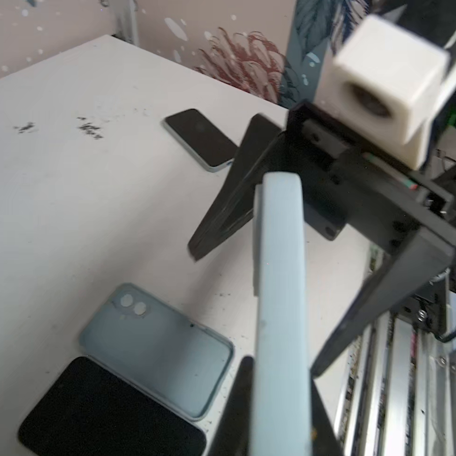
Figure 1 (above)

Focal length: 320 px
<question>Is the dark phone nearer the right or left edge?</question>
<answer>left</answer>
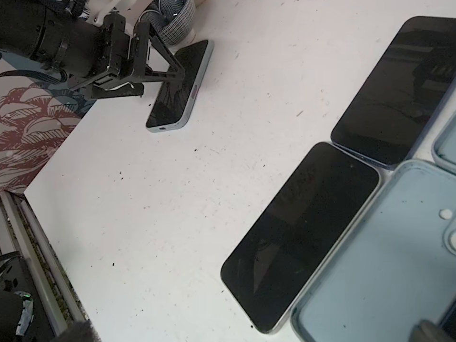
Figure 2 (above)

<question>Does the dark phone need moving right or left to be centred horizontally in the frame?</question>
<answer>left</answer>
